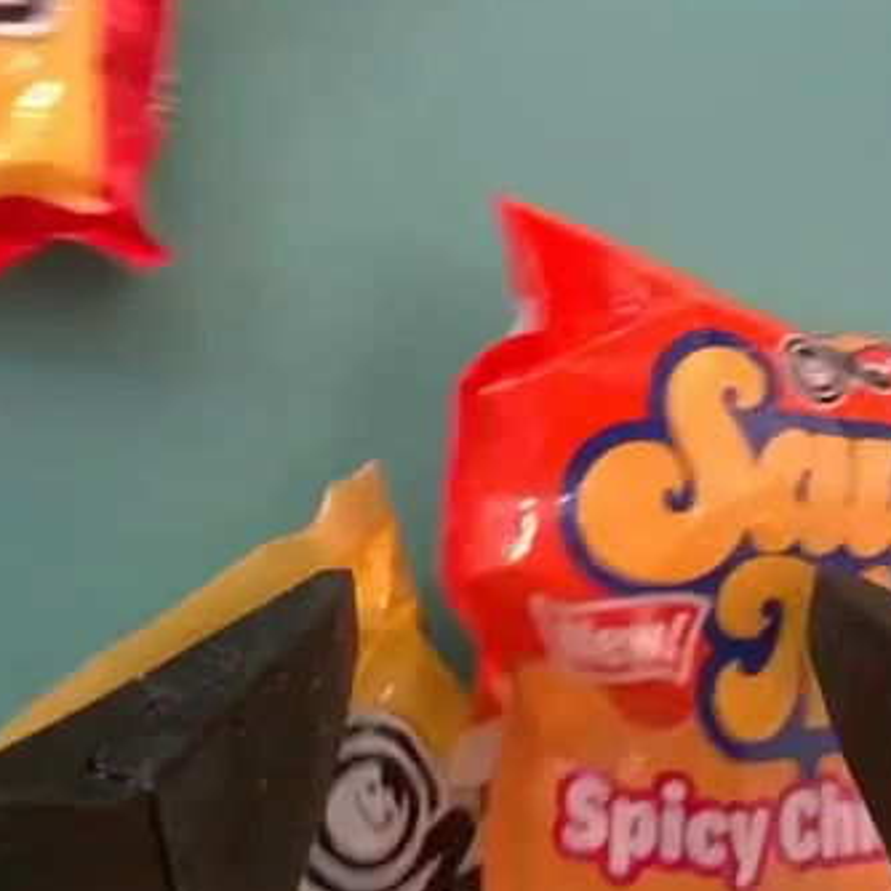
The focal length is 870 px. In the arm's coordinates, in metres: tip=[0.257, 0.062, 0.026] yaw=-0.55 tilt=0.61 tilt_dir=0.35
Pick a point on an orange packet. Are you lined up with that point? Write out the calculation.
Orange packet: at (796, 638)
Where the gripper would land if it went straight down: (588, 607)
Offset right in the picture ≈ 0.024 m
Offset up in the picture ≈ -0.004 m
Picture right, in the arm's axes = (cos(yaw), sin(yaw)) = (cos(-0.55), sin(-0.55)) = (0.853, -0.523)
Picture up, in the arm's axes = (-sin(yaw), cos(yaw)) = (0.523, 0.853)
Move = offset right * picture right + offset up * picture up = 0.024 * (0.853, -0.523) + (-0.004) * (0.523, 0.853) = (0.018, -0.016) m
Goal = tip + move = (0.257, 0.062) + (0.018, -0.016) = (0.275, 0.046) m
Distance to move = sqrt(0.018^2 + (-0.016)^2) = 0.024 m
Lined up (within 0.02 m)? 0.024 >= 0.02, so no
